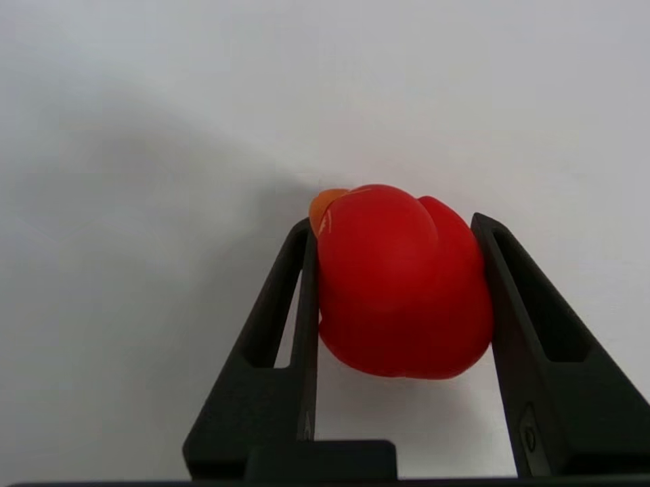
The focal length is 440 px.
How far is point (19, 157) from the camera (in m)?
0.15
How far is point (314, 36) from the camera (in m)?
0.16
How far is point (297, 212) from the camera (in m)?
0.15
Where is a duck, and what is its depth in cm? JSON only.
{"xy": [402, 283], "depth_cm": 9.3}
